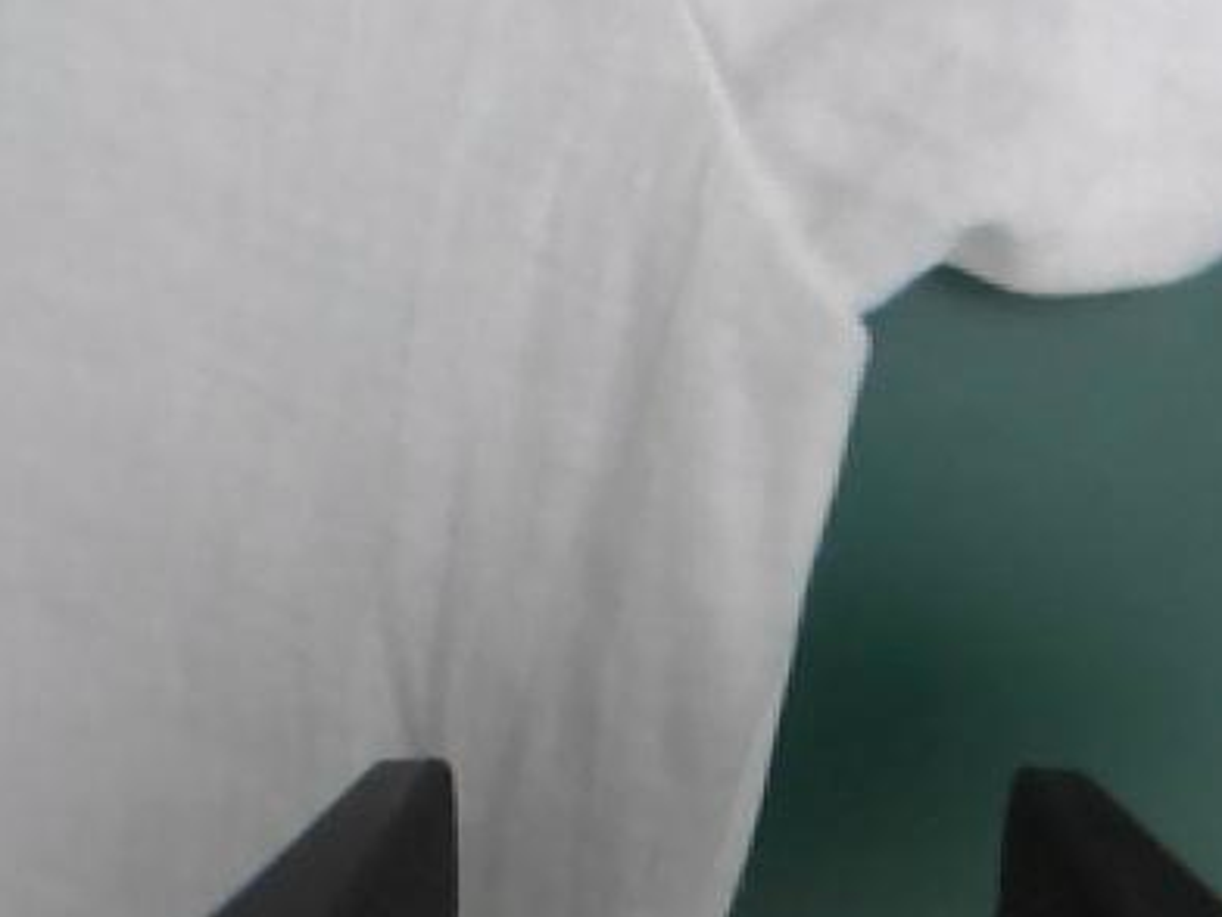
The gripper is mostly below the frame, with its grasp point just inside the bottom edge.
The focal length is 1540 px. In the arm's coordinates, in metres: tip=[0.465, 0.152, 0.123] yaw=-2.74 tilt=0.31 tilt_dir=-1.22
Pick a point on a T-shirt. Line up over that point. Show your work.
T-shirt: at (310, 238)
Spot straight below the gripper: (716, 774)
Error right in the picture: about -0.042 m
Error up in the picture: about 0.053 m
Picture right, in the arm's axes = (cos(yaw), sin(yaw)) = (cos(-2.74), sin(-2.74)) = (-0.920, -0.391)
Picture up, in the arm's axes = (-sin(yaw), cos(yaw)) = (0.391, -0.920)
Move = error right * picture right + error up * picture up = -0.042 * (-0.920, -0.391) + 0.053 * (0.391, -0.920) = (0.059, -0.032) m
Target = tip + move = (0.465, 0.152) + (0.059, -0.032) = (0.524, 0.120) m
Distance to move = sqrt(0.059^2 + (-0.032)^2) = 0.067 m
Already lined up (within 0.02 m)? 0.067 >= 0.02, so no
